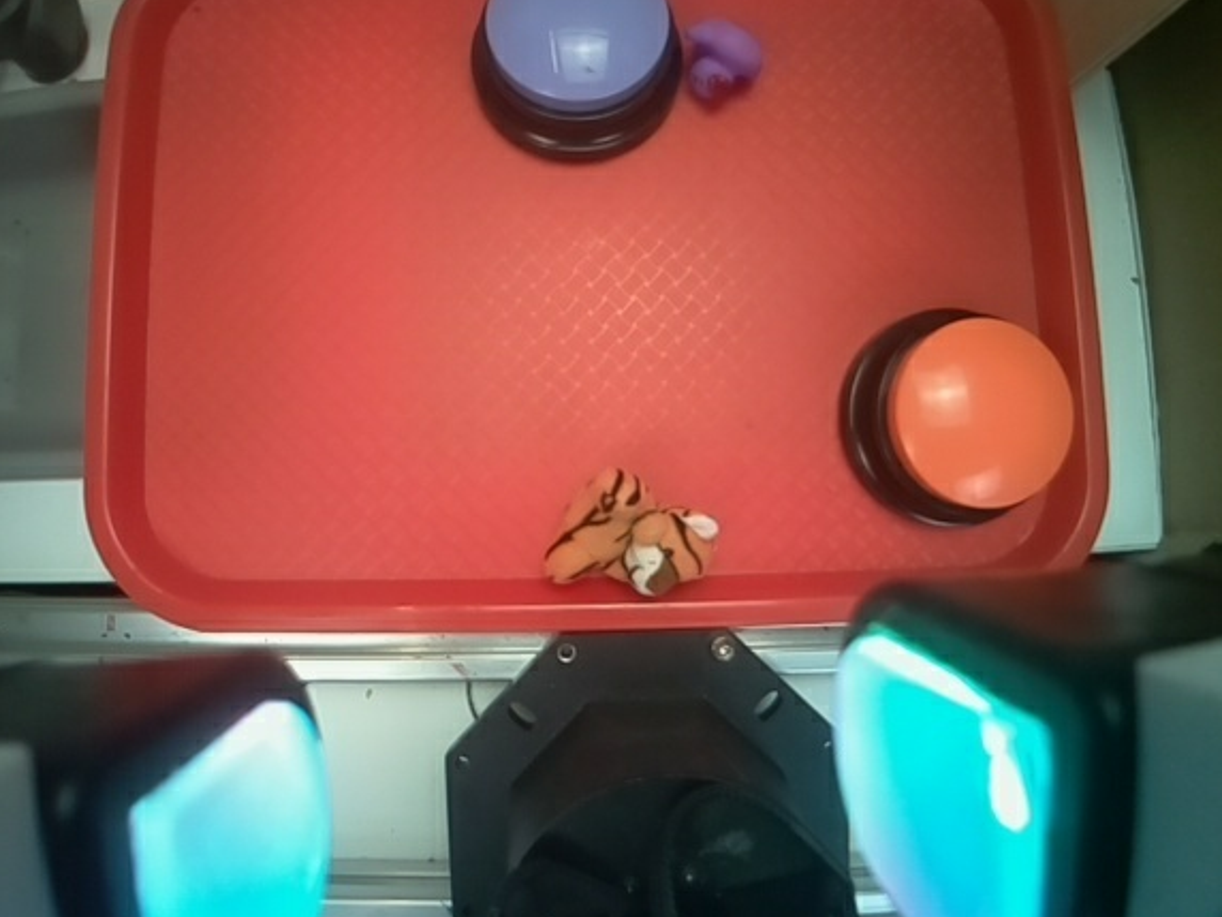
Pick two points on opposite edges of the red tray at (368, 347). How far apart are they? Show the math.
Actual span ≈ 41.1 cm
Edges: (95, 275), (1090, 275)
Span in pixels = 1090 - 95 = 995 px
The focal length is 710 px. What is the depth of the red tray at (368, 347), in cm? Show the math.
Distance from the camera = focal length * actual span / span in pixels = 710 * 41.1 / 995 = 29.3 cm
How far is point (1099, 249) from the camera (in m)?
0.31
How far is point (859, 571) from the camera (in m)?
0.29
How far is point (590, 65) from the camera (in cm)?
26.6
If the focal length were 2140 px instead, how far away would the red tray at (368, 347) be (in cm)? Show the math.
Distance from the camera = focal length * actual span / span in pixels = 2140 * 41.1 / 995 = 88.4 cm
